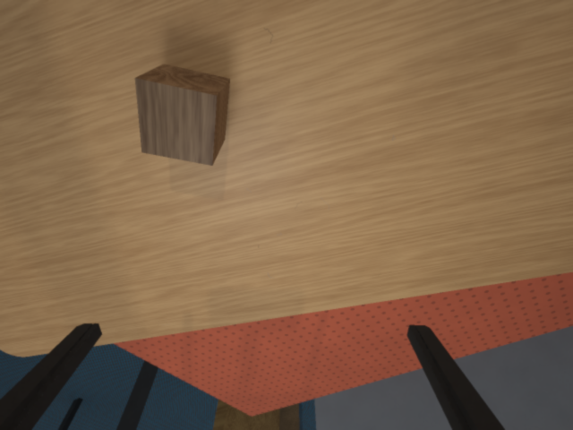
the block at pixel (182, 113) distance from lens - 11.9 centimeters
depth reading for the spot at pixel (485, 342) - 27.4 centimeters
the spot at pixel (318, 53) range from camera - 13.3 centimeters
